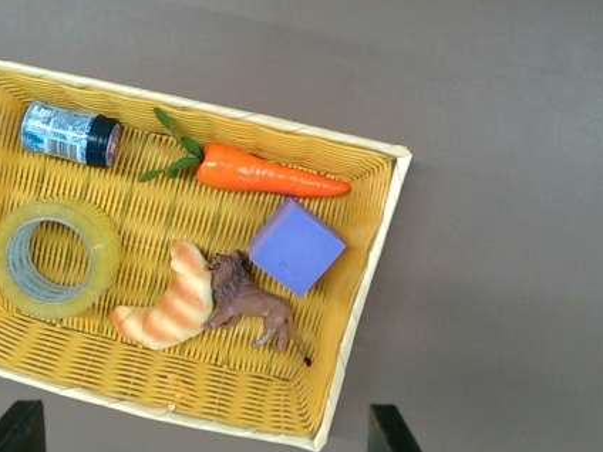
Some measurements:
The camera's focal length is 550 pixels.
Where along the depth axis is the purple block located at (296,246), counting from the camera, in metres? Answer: Roughly 0.488m.
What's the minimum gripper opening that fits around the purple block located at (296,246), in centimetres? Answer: Just about 7.0cm.
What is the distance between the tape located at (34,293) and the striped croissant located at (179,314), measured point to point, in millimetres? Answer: 140mm
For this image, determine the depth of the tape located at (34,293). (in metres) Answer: Depth: 0.523m.
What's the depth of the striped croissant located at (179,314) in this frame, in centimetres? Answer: Somewhere near 52.4cm.
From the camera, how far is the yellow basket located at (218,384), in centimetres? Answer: Maybe 54.9cm.
